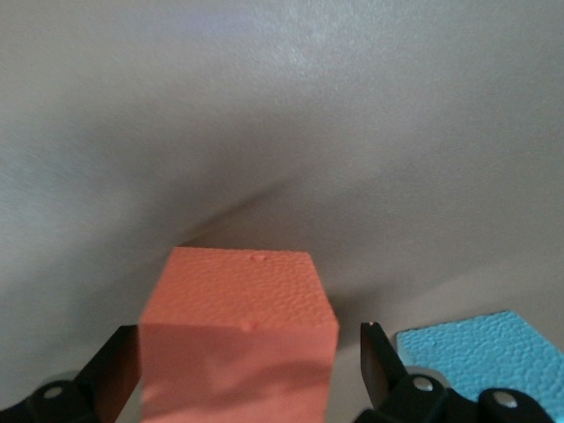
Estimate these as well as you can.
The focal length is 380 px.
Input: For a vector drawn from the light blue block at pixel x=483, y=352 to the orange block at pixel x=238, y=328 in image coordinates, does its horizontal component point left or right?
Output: Left
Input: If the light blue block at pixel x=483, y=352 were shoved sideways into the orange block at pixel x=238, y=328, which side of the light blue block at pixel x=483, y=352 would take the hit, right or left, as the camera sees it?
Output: Left
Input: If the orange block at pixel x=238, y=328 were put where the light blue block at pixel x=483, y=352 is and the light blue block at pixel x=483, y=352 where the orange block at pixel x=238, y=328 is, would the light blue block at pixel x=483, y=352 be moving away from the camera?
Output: No
